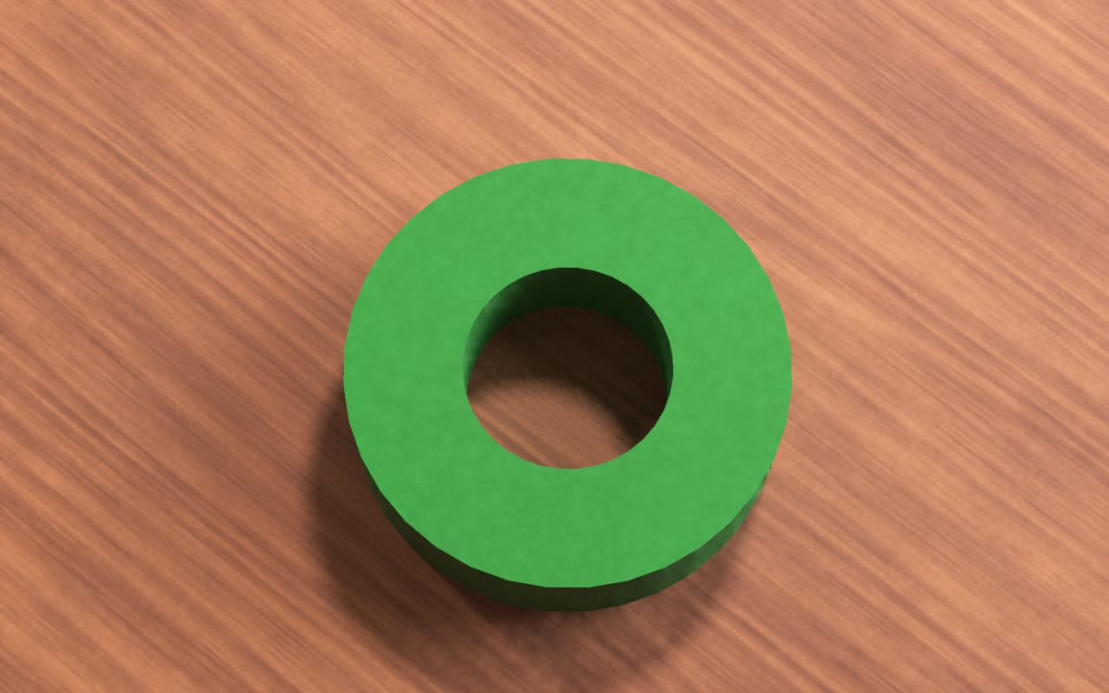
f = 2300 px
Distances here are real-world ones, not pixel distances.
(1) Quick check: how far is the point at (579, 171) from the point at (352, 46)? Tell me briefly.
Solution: I get 5.2 cm.
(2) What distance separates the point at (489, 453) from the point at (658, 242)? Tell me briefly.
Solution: Close to 4.2 cm.
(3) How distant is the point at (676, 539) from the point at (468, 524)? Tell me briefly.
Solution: The distance is about 3.1 cm.
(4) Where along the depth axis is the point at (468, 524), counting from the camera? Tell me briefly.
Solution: The point at (468, 524) sits about 34.1 cm away.
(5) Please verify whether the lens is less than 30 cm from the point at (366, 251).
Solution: no
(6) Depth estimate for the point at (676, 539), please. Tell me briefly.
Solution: Close to 34.1 cm.
